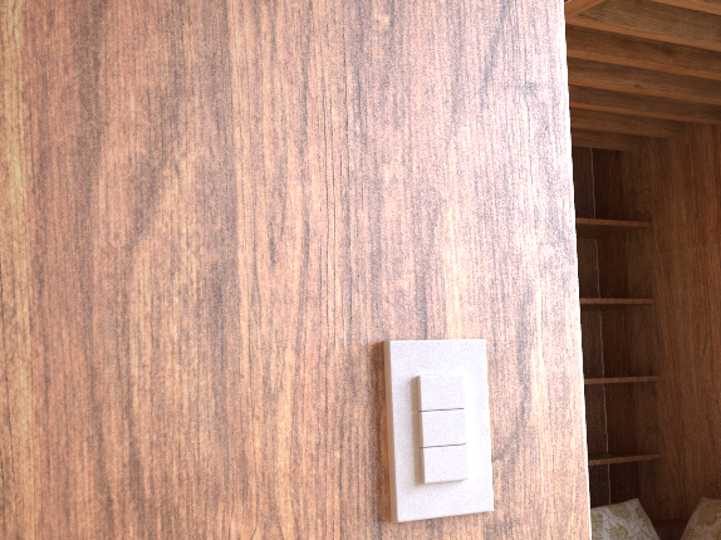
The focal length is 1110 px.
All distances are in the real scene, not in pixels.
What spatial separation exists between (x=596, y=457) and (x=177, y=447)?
474 centimetres

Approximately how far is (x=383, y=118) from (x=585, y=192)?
201 inches

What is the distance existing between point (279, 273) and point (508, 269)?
0.61 feet

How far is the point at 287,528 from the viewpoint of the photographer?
724 millimetres

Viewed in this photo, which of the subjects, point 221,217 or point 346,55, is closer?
point 221,217

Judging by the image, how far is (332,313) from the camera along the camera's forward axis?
76 cm

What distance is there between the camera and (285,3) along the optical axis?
0.77m

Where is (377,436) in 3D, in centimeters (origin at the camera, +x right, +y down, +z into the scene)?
(1, 11, 76)

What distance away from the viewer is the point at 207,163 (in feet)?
2.39

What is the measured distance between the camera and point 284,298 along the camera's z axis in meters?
0.74

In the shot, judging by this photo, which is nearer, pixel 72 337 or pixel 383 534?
pixel 72 337

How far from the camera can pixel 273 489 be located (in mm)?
723

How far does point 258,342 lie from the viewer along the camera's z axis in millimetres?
731

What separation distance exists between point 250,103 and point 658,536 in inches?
172

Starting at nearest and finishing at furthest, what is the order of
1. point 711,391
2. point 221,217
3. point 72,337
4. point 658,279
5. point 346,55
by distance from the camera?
point 72,337
point 221,217
point 346,55
point 711,391
point 658,279

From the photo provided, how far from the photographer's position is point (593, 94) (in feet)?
15.1

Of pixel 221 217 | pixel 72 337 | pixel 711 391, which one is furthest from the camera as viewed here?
pixel 711 391

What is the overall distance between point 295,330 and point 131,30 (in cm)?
21

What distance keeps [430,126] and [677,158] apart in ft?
15.4

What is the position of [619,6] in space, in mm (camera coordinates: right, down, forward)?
(843, -857, 3612)

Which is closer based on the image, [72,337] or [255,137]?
[72,337]

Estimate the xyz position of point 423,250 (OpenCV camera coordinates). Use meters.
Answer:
(0.05, -0.01, 0.80)

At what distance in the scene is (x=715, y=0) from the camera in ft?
11.2
